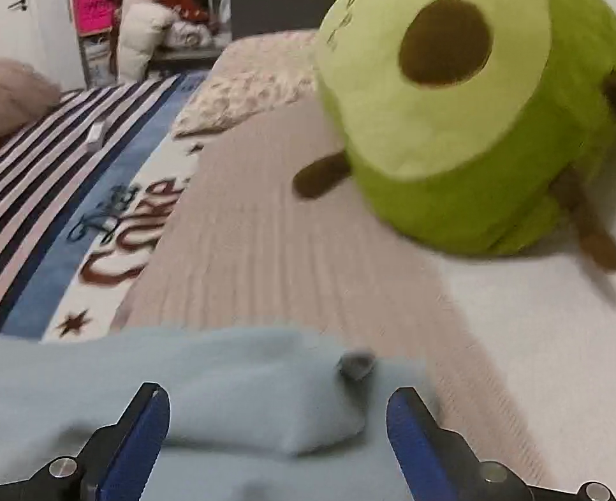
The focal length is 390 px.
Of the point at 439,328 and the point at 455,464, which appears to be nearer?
the point at 455,464

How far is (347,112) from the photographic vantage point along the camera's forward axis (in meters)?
0.351

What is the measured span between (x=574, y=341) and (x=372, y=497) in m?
0.159

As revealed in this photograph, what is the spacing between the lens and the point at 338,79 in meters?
0.369

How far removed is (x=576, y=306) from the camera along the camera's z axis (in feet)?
0.723

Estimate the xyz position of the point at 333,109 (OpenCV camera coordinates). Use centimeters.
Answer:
(2.8, -14.6, 38.8)

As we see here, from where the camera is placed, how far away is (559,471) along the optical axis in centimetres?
13.5

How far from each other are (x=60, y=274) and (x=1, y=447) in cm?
23.8

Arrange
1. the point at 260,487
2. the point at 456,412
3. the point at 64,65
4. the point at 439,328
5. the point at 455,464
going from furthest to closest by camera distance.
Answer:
the point at 64,65, the point at 439,328, the point at 456,412, the point at 260,487, the point at 455,464

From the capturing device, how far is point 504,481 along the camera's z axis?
0.211 ft

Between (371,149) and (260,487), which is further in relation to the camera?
(371,149)

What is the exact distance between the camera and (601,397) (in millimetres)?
165

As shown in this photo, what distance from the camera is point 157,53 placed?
5.261 ft

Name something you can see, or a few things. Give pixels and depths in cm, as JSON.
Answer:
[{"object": "pants", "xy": [92, 399], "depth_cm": 22.8}, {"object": "pillow", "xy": [453, 138], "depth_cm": 26.1}, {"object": "avocado plush toy", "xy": [469, 105], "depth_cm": 25.1}]

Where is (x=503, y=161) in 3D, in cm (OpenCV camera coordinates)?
(13.4, -6.3, 24.1)

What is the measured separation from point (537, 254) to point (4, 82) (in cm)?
112.5

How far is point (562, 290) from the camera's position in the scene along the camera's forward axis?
233 millimetres

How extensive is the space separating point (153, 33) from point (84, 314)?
5.341 feet
